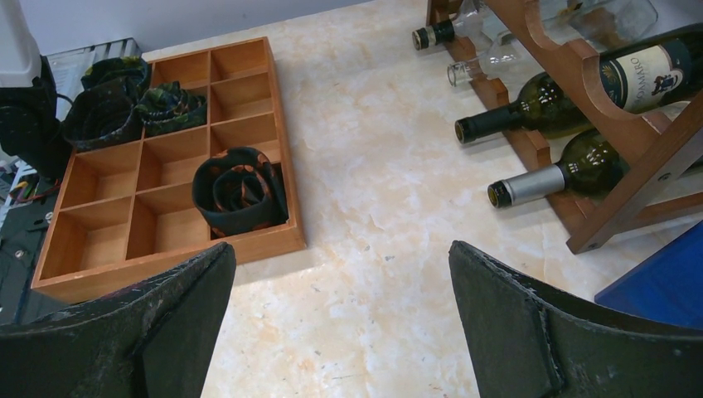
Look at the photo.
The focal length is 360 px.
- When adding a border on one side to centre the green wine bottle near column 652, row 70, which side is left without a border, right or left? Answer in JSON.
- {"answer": "left"}
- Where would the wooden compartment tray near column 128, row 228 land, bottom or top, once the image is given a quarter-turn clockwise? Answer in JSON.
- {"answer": "top"}
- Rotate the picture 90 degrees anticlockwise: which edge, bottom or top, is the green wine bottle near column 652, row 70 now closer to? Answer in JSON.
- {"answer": "top"}
